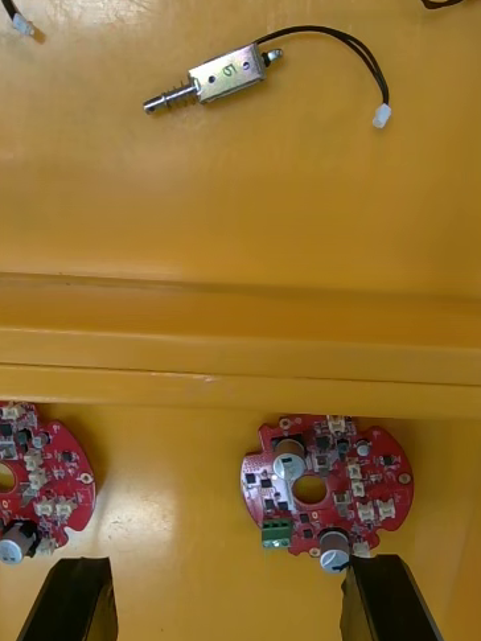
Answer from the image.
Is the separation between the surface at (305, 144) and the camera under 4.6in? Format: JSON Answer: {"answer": false}
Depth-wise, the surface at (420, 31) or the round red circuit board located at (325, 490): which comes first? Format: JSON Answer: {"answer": "surface at (420, 31)"}
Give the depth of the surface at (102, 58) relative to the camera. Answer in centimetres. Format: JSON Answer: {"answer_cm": 22.2}
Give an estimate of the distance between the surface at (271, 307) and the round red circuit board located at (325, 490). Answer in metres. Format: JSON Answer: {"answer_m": 0.116}
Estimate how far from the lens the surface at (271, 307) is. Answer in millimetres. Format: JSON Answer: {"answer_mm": 232}
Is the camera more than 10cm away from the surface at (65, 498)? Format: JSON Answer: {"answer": true}
